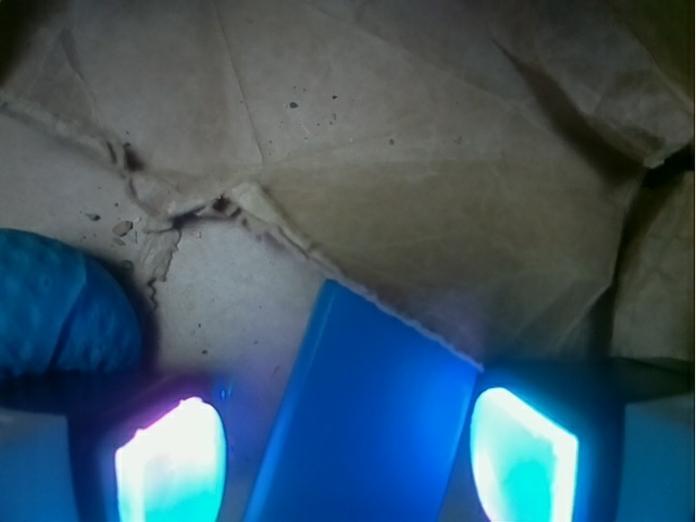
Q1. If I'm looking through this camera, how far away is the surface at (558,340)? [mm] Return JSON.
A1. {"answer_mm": 68}

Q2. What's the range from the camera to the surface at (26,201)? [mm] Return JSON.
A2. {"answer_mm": 66}

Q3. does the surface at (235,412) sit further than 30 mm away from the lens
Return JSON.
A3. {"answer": true}

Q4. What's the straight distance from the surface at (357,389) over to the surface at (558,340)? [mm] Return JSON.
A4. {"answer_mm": 41}

